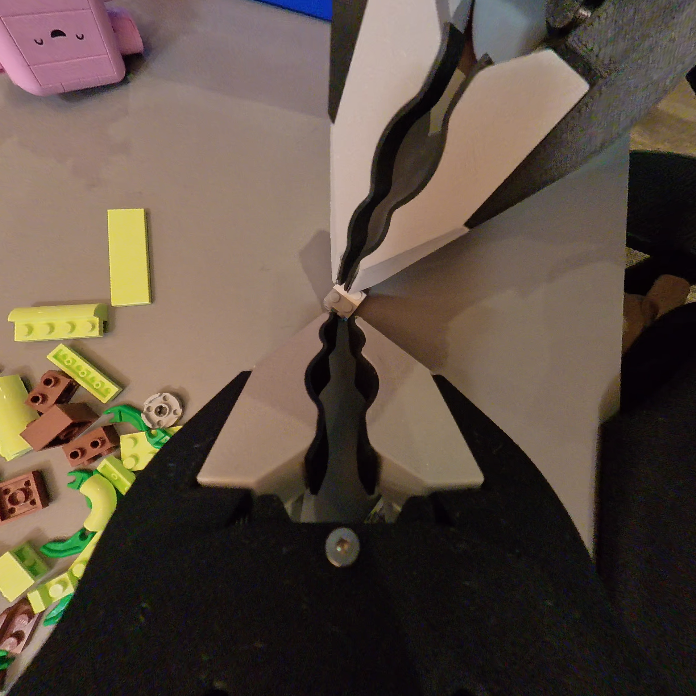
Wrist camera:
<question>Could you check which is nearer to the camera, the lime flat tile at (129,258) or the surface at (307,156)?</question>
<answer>the lime flat tile at (129,258)</answer>
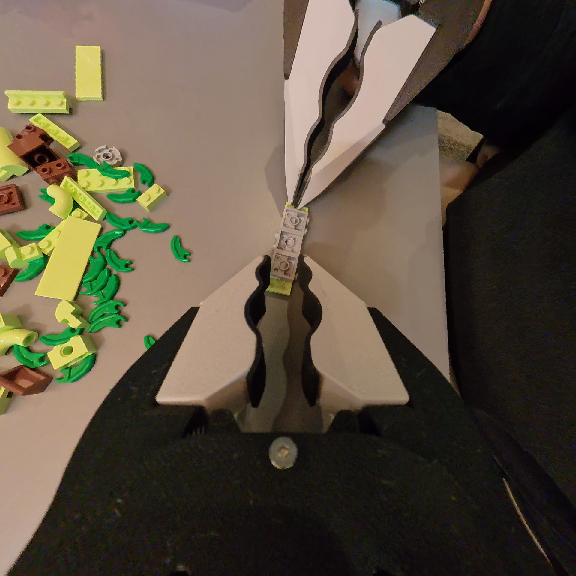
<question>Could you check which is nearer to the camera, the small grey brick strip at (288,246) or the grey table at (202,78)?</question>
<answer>the small grey brick strip</answer>
